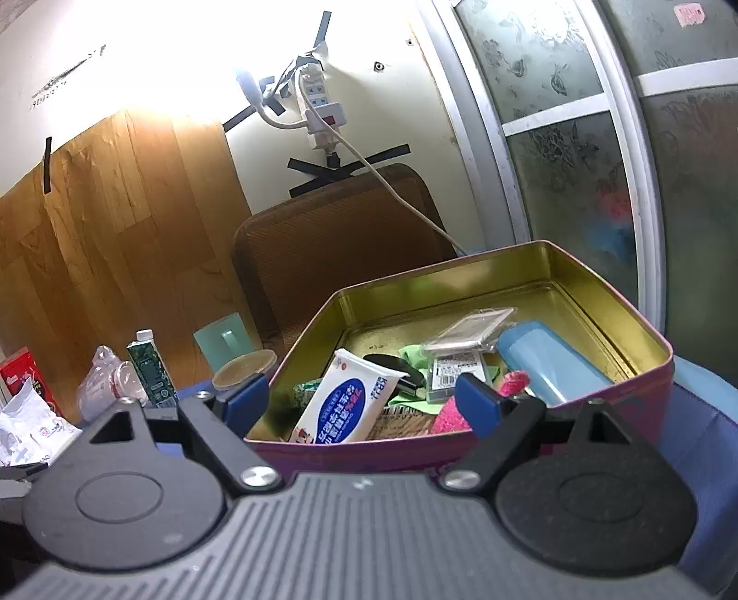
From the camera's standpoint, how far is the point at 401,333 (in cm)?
43.6

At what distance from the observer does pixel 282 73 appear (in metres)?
0.507

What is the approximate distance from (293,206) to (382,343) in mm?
278

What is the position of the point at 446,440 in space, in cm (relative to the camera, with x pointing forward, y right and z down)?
(16.3, 4.5, 7.4)

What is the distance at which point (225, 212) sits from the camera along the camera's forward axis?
0.547m

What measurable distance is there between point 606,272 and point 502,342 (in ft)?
0.926

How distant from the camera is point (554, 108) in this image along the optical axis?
376mm

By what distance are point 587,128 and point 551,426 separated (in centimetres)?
43.4

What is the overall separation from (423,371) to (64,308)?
699 millimetres

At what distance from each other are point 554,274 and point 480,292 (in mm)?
103

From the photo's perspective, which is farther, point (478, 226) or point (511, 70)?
point (478, 226)

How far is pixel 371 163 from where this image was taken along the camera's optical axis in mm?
571

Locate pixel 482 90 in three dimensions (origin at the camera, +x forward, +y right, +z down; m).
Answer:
(0.503, 0.217, -0.366)

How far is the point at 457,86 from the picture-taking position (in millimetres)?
527

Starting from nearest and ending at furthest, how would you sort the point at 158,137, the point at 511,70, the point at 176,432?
the point at 176,432, the point at 511,70, the point at 158,137

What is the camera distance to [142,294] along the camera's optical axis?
1.799 feet

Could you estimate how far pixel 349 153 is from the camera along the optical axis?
22.23 inches

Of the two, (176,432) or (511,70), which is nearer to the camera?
(176,432)

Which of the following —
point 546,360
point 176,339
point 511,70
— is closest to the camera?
point 546,360

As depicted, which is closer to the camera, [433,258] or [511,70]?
[511,70]

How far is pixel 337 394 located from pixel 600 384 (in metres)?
0.196

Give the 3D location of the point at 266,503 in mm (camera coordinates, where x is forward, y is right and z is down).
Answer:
(49, -16, 35)

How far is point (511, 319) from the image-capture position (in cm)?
34.4
